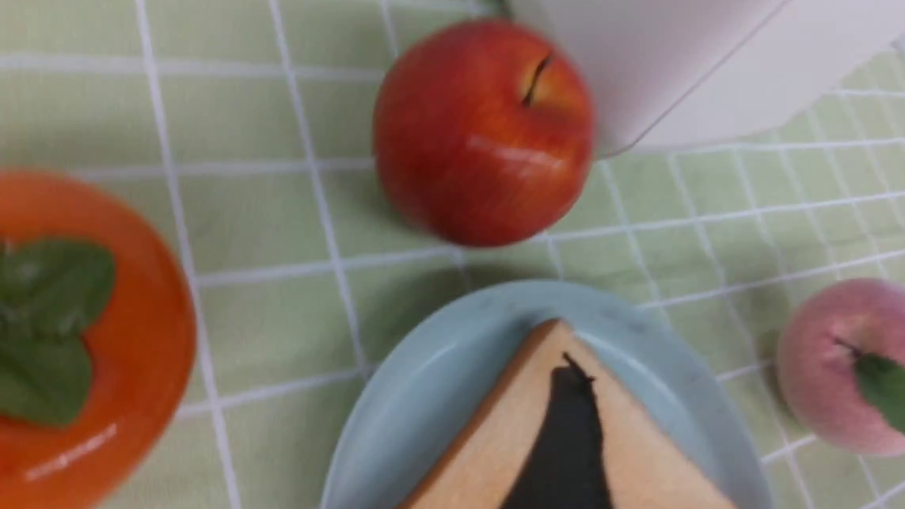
<question>Determine whether the apple is wider than 50 mm. Return a boolean.</question>
<answer>True</answer>
<question>I'd like the distance from the camera to the apple.</question>
<answer>224 mm</answer>
